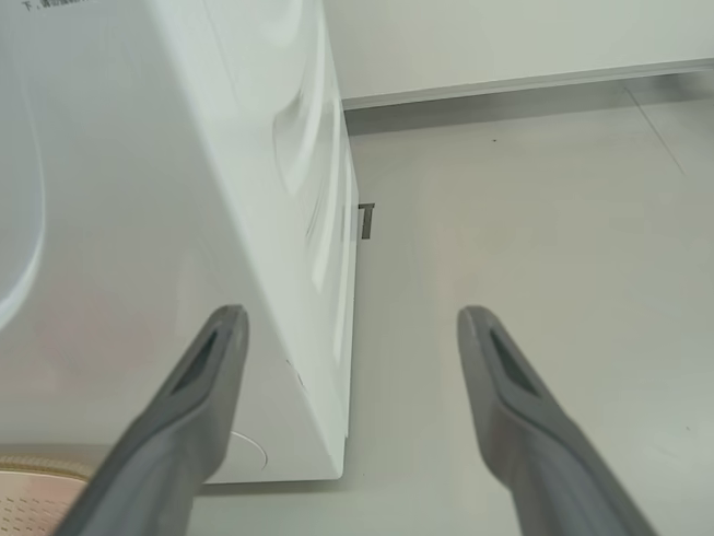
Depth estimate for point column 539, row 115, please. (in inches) 35.4
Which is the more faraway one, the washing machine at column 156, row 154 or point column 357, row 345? point column 357, row 345
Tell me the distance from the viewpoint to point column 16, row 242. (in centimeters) 28.8
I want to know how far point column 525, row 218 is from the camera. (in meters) 0.712
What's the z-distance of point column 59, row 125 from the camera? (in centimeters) 22.9
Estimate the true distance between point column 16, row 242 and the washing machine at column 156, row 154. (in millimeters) 117
